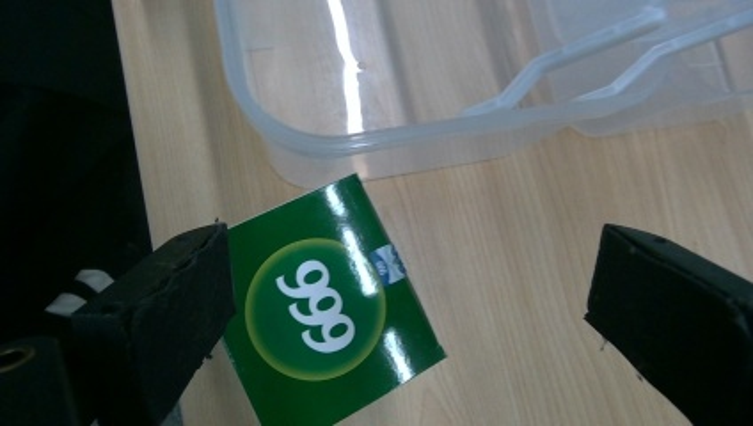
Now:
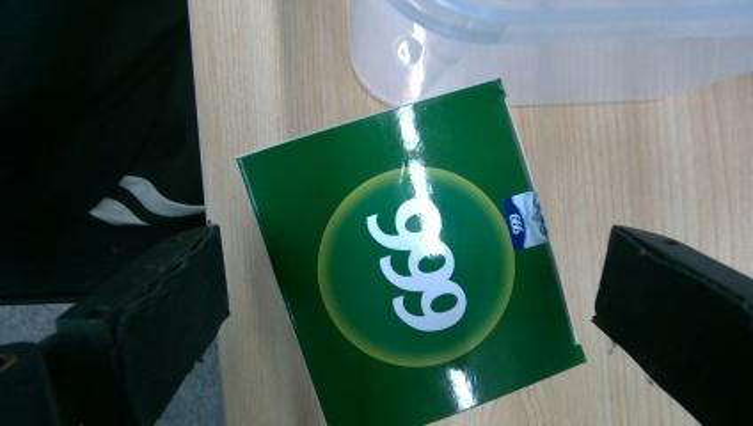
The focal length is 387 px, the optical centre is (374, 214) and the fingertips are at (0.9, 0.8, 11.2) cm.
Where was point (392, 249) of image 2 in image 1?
[296, 297]
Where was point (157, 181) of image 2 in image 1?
[111, 270]
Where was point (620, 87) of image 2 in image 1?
[476, 152]
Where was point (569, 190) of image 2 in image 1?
[451, 232]
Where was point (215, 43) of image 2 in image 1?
[157, 157]
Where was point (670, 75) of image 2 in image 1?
[511, 140]
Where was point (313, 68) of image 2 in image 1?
[238, 166]
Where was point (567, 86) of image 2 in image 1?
[435, 157]
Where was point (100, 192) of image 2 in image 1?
[56, 288]
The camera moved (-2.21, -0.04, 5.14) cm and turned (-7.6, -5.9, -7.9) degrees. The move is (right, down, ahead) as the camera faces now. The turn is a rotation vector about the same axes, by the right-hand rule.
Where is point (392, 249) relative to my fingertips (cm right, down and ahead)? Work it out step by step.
In image 1: (296, 297)
Lens distortion: small
Without the rotation = (296, 297) rotated by (7.6, 5.9, 7.9) degrees = (331, 235)
Parallax in x = 331 - 392 = -61 px
Pixels from centre = 331 - 374 = -43 px
Depth = (focal length × move right - pixels from centre × move ahead) / parallax = (387 × (-2.21) - (-43) × 5.14) / (-61) = (-855.27 - (-221.02)) / (-61) = -634.25 / (-61) = 10.4 cm
Right of the camera = (x - centre x) × depth / focal length = (392 - 374) × 10.4 / 387 = 0.5 cm
Down from the camera = (y - centre y) × depth / focal length = (249 - 214) × 10.4 / 387 = 0.9 cm
From the fingertips = (right, down, depth) - fingertips = (0.5, 0.9, 10.4) - (0.9, 0.8, 11.2) = (-0.4, 0.1, -0.8) cm
Is that point where the fingertips would close? yes
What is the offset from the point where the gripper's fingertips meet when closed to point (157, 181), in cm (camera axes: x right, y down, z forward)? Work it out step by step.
In image 1: (111, 270)
Lens distortion: small
Without the rotation = (111, 270) rotated by (7.6, 5.9, 7.9) degrees = (165, 185)
Parallax in x = 165 - 157 = 8 px, too small to triangulate
Depth by eye ≈ 26.8 cm
Right of the camera ≈ -15.2 cm
Down from the camera ≈ -2.2 cm
From the fingertips = (right, down, depth) - fingertips = (-15.2, -2.2, 26.8) - (0.9, 0.8, 11.2) = (-16.1, -3.0, 15.6) cm
Is that point where the fingertips would close? no
